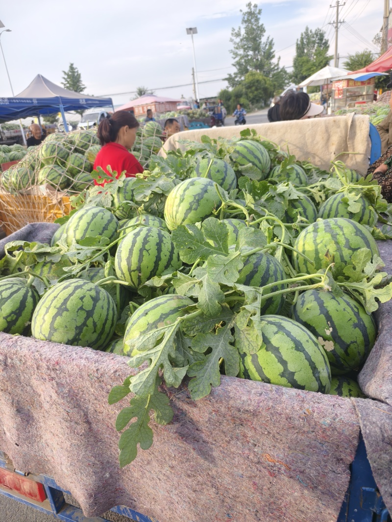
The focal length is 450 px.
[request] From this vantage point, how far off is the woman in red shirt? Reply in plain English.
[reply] The camera is separated from the woman in red shirt by 4.18 meters.
